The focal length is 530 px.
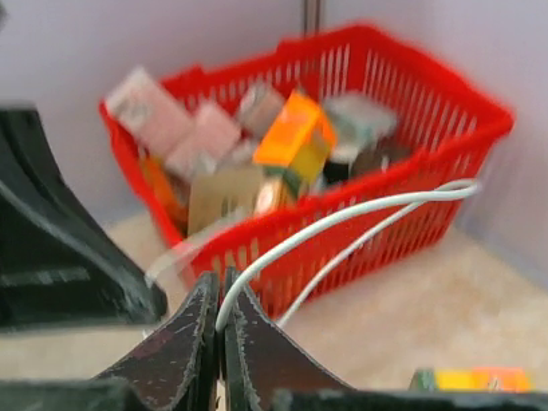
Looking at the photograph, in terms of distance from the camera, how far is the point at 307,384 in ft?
0.24

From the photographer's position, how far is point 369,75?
86.0cm

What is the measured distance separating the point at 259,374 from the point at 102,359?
66.9 cm

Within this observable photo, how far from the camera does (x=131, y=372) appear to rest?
77mm

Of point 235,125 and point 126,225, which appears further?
point 126,225

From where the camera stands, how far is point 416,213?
27.77 inches

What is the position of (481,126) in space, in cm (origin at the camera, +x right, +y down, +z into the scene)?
(26.4, -10.1, 69.1)

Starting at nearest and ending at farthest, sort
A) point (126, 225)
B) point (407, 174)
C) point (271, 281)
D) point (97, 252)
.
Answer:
point (97, 252)
point (407, 174)
point (271, 281)
point (126, 225)

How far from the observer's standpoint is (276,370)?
0.08 meters

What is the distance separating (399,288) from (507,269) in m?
0.16

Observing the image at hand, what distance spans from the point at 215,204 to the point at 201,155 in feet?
0.38

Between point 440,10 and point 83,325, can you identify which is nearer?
point 83,325

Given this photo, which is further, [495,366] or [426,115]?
[426,115]

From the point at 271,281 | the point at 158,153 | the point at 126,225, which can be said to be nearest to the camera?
the point at 271,281

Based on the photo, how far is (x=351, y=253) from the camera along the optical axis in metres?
0.70

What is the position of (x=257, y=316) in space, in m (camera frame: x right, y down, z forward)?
(-0.003, 0.023, 0.107)

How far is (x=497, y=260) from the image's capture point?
80.2 cm

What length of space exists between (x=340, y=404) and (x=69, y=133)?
79.7 centimetres

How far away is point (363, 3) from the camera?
2.735 feet

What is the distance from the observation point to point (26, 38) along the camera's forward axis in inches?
25.65

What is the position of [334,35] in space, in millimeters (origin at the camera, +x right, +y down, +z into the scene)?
(91, -260, 813)

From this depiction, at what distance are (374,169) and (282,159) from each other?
12.8cm

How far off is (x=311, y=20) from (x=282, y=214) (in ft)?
1.70
